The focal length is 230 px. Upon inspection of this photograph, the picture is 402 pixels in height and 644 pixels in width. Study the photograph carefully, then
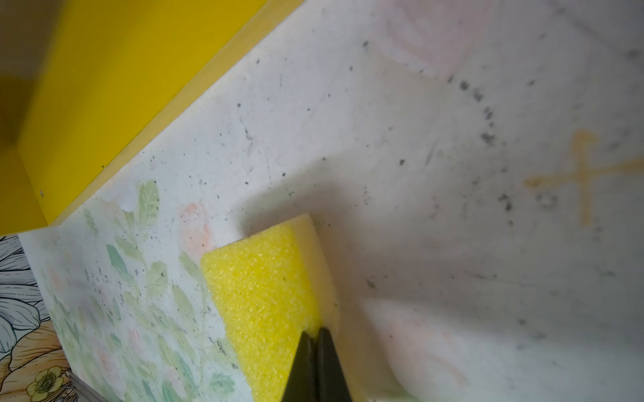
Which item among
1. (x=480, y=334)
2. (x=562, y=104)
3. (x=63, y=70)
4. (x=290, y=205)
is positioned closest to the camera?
(x=562, y=104)

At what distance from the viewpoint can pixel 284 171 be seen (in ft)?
0.387

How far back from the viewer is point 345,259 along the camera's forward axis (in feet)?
0.367

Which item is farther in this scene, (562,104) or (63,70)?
(63,70)

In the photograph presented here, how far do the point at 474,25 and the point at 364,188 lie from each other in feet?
0.199

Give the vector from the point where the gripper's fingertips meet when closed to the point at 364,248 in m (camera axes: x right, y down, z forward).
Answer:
(0.024, -0.035, 0.011)

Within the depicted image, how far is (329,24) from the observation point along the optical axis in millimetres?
91

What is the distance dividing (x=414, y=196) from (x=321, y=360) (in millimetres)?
66

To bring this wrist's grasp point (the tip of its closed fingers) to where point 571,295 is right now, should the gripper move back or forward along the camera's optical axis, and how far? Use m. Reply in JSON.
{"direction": "back", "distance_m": 0.020}

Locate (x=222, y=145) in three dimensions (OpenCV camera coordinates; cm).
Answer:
(-5.6, -3.8, 13.5)

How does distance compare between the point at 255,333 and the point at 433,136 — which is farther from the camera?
the point at 255,333

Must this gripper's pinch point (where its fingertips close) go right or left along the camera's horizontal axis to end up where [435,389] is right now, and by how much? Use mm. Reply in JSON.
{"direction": "right", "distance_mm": 56}

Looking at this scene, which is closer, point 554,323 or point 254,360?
point 554,323

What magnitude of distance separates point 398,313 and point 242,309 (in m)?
0.073

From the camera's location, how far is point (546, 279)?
76 mm

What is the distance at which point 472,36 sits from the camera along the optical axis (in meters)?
0.072

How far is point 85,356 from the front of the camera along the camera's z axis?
440 mm

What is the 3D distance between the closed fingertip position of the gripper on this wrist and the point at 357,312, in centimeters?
3.1

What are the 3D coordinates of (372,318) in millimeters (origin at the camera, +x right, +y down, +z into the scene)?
(28, 49, 112)

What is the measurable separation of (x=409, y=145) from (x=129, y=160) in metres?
0.218

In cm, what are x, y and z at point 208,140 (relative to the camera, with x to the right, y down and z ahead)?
(-6.7, -4.2, 14.0)

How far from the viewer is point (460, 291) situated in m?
0.090

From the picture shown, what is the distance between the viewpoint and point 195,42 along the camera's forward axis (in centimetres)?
11.2

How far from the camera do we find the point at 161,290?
0.216 m

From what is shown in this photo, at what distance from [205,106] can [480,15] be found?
0.133 m

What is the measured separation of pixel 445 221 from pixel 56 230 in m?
0.507

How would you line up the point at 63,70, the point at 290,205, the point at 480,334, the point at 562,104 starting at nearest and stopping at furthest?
1. the point at 562,104
2. the point at 480,334
3. the point at 290,205
4. the point at 63,70
